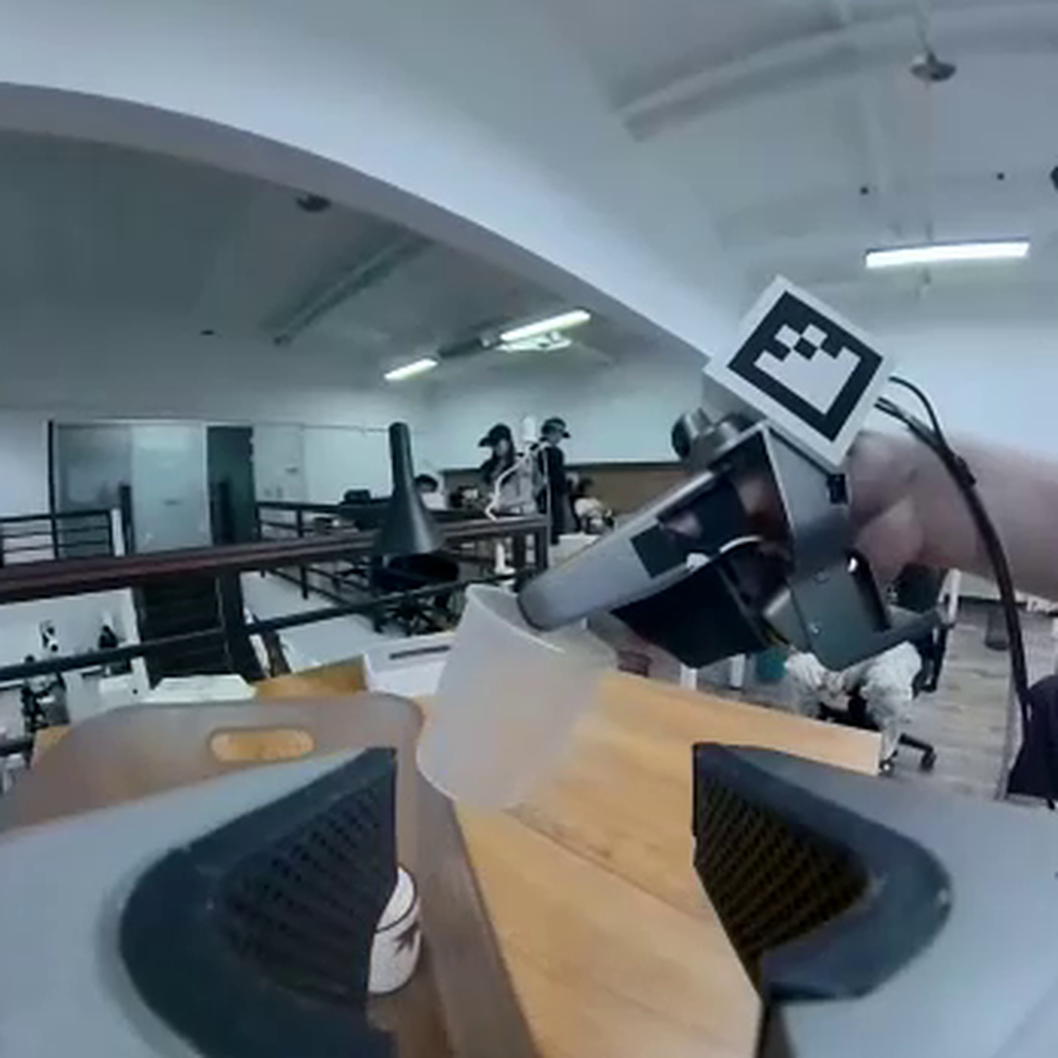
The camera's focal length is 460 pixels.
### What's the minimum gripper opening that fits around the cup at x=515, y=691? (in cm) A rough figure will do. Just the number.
6

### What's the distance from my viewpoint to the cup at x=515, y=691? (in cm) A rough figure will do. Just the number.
18

